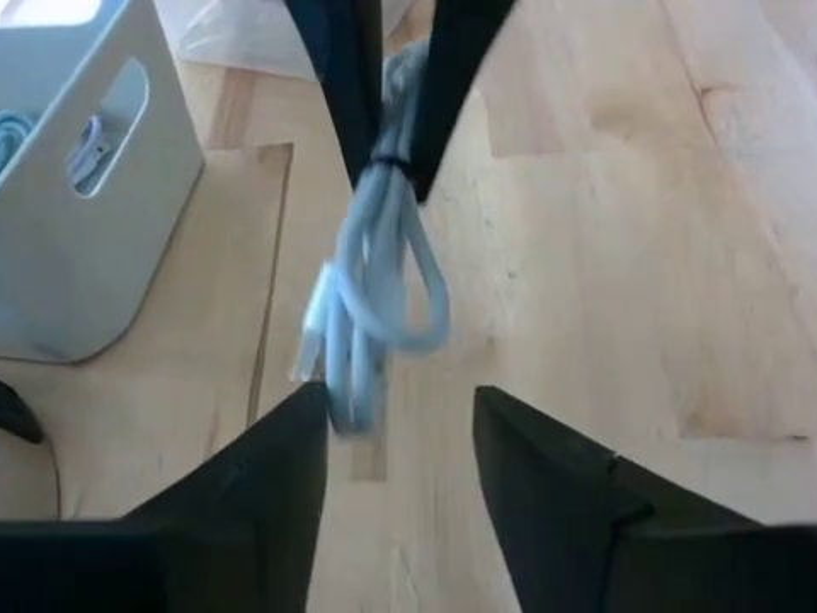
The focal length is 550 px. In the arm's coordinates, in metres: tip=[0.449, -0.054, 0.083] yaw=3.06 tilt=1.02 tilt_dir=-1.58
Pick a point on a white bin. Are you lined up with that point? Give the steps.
White bin: pixel (5, 188)
Going straight down, the gripper lands at: (413, 516)
Gap right in the picture ≈ -0.098 m
Gap up in the picture ≈ 0.060 m
Picture right, in the arm's axes = (cos(yaw), sin(yaw)) = (cos(3.06), sin(3.06)) = (-0.997, 0.082)
Picture up, in the arm's axes = (-sin(yaw), cos(yaw)) = (-0.082, -0.997)
Move = gap right · picture right + gap up · picture up = -0.098 · (-0.997, 0.082) + 0.060 · (-0.082, -0.997) = (0.093, -0.068) m
New position = tip + move = (0.449, -0.054) + (0.093, -0.068) = (0.542, -0.122) m
Distance to move = √(0.093² + (-0.068)²) = 0.115 m
Lined up (within 0.02 m)? 0.115 ≥ 0.02, so no
